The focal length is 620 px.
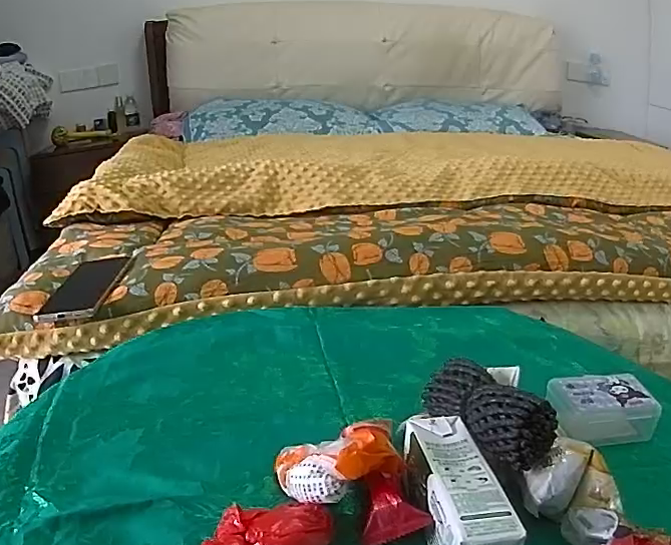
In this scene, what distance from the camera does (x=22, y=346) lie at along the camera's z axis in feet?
2.034

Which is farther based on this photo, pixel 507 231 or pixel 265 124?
pixel 265 124

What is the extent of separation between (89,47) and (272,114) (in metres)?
0.916

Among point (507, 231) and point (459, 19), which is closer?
point (507, 231)

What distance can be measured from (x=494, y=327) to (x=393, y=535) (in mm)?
353

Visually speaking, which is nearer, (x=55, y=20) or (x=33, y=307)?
(x=33, y=307)

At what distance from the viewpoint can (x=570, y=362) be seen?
57.5 centimetres

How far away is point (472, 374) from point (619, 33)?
2.916 meters

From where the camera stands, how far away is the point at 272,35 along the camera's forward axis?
2302 mm

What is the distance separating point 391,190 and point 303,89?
1.394 metres

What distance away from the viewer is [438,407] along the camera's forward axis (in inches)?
16.12

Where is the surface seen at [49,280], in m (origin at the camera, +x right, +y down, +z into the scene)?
(-0.348, -0.001, 0.701)

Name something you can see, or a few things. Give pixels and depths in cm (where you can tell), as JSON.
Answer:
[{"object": "white carton", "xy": [467, 515], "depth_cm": 30.1}, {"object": "black foam net", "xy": [492, 410]}, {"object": "clear plastic box", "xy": [608, 405]}, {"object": "phone", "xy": [86, 290], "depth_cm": 65.7}, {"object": "bed", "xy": [442, 244], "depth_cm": 74.1}]

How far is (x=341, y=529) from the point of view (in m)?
0.353

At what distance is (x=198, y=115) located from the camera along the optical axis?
2.116 m

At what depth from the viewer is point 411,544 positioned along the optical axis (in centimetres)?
34.2

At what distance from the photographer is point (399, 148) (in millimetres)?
1444

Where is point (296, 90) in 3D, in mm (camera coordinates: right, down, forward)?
(-132, -718, 2337)
